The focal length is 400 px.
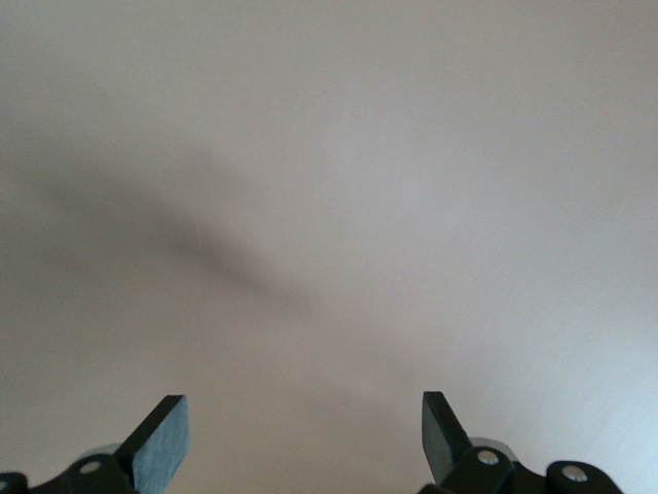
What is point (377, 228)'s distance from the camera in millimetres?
321

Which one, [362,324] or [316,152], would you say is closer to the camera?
[316,152]

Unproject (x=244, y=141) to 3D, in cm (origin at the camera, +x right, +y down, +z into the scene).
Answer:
(-6.4, -7.9, 28.8)

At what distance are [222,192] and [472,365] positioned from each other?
0.884 ft

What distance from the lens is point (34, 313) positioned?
292mm

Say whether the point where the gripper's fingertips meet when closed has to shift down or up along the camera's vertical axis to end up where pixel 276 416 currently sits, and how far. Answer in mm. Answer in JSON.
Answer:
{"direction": "down", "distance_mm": 82}

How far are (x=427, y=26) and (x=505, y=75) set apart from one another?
0.241 ft

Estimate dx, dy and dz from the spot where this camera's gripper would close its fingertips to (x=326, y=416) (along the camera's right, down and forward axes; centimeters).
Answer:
(0.5, 8.5, 19.2)

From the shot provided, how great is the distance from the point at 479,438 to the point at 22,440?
0.395 metres

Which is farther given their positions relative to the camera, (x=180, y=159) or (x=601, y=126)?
(x=601, y=126)

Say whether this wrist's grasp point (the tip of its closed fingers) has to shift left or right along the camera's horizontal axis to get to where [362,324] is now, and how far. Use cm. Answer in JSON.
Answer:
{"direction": "right", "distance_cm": 3.6}

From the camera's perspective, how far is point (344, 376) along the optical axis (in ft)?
1.145

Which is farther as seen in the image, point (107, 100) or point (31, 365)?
point (31, 365)

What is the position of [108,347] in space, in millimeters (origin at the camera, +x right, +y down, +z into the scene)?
(-174, 74, 307)

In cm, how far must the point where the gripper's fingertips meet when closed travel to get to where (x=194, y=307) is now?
17.7

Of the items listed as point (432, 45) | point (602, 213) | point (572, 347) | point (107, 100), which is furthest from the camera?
point (572, 347)

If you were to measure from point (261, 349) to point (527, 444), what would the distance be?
29.2cm

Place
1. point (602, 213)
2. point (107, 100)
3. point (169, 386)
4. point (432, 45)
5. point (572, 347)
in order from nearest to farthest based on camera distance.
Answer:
point (107, 100)
point (432, 45)
point (169, 386)
point (602, 213)
point (572, 347)

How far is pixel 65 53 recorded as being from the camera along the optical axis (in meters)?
0.256

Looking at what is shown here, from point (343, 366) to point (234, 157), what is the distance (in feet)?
0.640

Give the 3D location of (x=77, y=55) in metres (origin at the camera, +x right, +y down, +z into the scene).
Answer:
(-0.166, -0.128, 0.257)

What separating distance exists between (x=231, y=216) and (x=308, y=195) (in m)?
0.060

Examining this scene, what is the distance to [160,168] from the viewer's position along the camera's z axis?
28.3 centimetres

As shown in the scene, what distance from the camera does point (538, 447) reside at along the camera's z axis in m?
0.407

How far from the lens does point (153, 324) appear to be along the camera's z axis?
309mm

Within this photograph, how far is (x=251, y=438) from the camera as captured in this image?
0.348 m

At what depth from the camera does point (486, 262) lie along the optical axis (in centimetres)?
34.5
